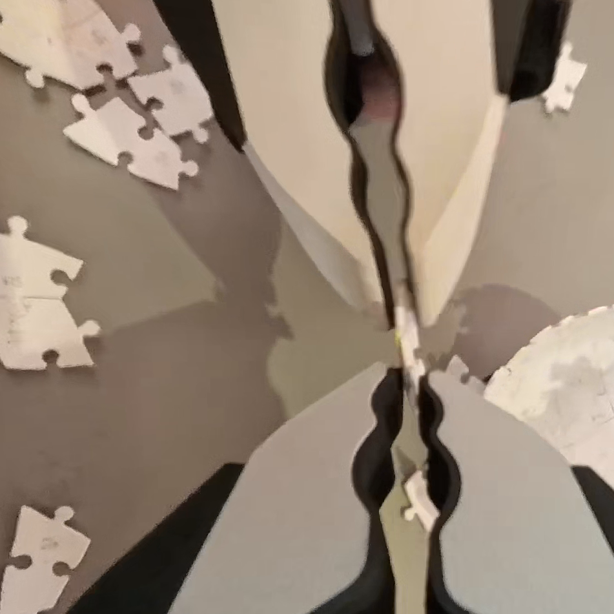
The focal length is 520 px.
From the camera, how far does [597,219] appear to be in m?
0.293

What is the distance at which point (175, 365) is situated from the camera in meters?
0.226

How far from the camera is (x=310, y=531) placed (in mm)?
76

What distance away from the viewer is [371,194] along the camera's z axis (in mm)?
261

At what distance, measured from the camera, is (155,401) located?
0.726 feet

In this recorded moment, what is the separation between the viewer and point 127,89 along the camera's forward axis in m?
0.243

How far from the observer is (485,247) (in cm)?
27.1

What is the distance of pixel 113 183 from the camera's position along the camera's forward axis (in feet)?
0.771

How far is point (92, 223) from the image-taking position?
23.0cm
